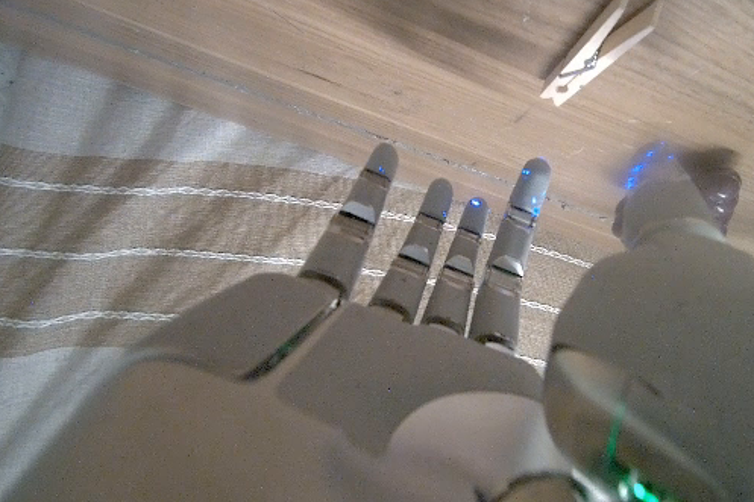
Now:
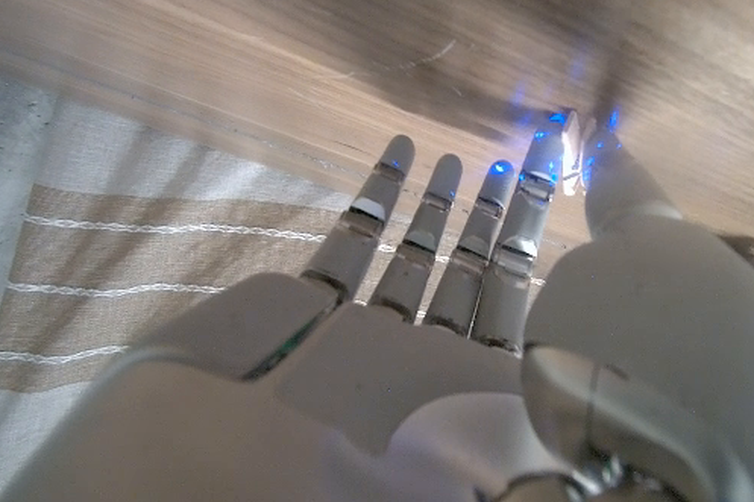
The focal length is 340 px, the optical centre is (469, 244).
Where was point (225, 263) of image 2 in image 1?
[206, 226]
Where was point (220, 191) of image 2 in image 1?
[198, 153]
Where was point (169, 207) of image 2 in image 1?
[145, 168]
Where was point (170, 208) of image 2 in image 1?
[146, 169]
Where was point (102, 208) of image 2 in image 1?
[75, 170]
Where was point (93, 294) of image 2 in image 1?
[70, 258]
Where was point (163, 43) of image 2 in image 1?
out of view
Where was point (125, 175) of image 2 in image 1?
[97, 135]
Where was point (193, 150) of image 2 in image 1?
[168, 109]
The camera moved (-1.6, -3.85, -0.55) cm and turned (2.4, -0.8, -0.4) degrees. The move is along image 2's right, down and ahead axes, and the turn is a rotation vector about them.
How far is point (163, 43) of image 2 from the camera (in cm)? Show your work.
In image 1: out of view, so can't triangulate
Estimated depth ≈ 19.6 cm
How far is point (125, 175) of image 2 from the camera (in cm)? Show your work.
In image 1: (97, 135)
Lens distortion: small, but non-square pixels can throw off triangulation
Estimated depth ≈ 58.9 cm
